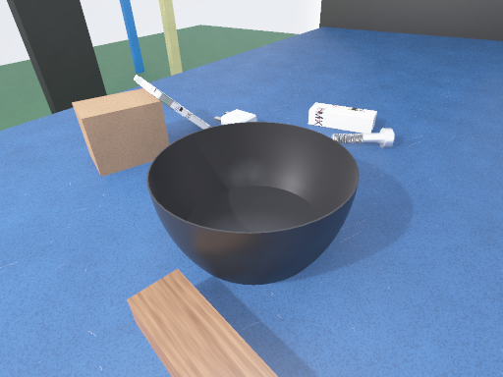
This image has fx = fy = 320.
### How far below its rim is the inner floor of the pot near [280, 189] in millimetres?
around 59mm

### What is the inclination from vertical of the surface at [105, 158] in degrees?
around 0 deg

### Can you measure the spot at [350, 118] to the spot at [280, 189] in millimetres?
around 170mm

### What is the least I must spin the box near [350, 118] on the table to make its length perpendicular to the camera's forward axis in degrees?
around 27 deg

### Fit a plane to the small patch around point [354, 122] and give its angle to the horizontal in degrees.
around 90 deg

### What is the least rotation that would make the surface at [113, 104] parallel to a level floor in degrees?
around 0 deg

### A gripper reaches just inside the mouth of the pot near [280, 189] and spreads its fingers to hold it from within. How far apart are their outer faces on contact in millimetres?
around 145mm

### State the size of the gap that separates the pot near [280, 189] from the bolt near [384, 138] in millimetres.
around 99mm

